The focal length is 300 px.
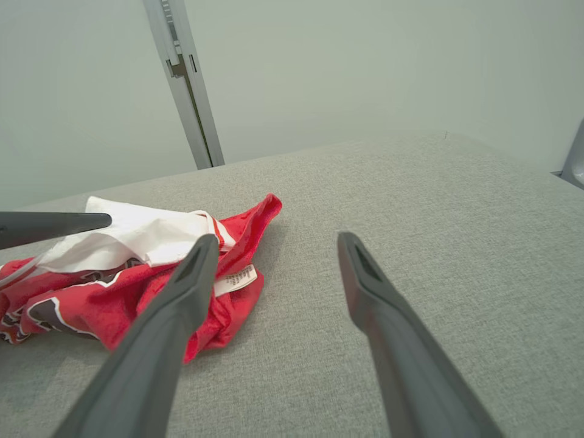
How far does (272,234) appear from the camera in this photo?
0.29m

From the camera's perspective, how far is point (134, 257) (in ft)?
0.69

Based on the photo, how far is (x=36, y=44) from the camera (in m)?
0.55

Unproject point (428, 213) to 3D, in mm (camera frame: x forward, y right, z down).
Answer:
(299, 130, -5)

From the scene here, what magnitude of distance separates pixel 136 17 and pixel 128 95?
156 millimetres

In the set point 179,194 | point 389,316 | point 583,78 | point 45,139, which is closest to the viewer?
point 389,316

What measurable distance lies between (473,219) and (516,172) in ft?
0.40

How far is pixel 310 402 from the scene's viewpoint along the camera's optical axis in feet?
0.58

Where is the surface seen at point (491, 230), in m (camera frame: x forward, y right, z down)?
(0.271, 0.172, 0.010)

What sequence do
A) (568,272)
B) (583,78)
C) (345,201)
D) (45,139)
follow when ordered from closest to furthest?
(568,272) < (345,201) < (45,139) < (583,78)

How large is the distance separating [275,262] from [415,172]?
0.21 m

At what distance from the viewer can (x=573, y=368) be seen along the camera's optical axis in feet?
0.57

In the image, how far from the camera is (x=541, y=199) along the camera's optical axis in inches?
11.93

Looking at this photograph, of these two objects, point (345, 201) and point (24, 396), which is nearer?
point (24, 396)

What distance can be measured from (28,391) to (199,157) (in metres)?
0.63

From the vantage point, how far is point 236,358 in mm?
197

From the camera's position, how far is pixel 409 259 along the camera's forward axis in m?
0.25

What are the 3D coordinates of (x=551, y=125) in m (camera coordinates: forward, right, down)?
(0.844, 0.698, -0.254)

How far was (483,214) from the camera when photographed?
0.29m

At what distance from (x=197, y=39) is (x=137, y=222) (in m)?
0.55

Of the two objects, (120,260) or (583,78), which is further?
(583,78)

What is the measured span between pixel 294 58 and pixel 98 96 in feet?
1.44

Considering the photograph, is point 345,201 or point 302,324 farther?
point 345,201
